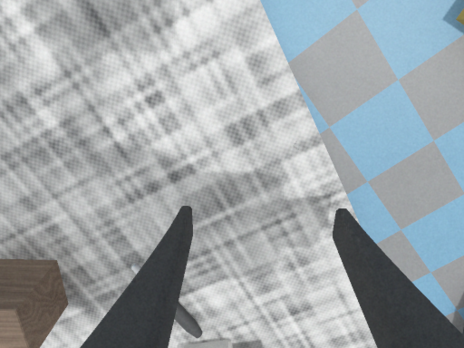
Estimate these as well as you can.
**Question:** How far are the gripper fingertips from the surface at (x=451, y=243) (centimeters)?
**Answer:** 8.7 cm.

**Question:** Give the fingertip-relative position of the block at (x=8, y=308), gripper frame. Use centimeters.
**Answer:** 9.8 cm left, then 2.8 cm down, then 1.6 cm back.

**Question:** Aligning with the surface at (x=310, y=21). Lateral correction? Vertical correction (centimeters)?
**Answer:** 1.5 cm right, then 7.2 cm up.

